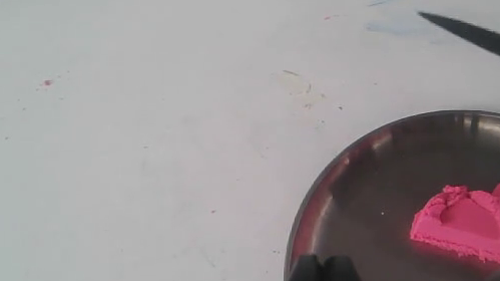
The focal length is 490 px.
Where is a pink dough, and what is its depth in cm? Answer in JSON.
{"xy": [471, 223], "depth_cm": 33.7}
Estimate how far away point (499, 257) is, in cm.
33.4
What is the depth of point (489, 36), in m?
0.463
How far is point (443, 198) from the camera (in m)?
0.347
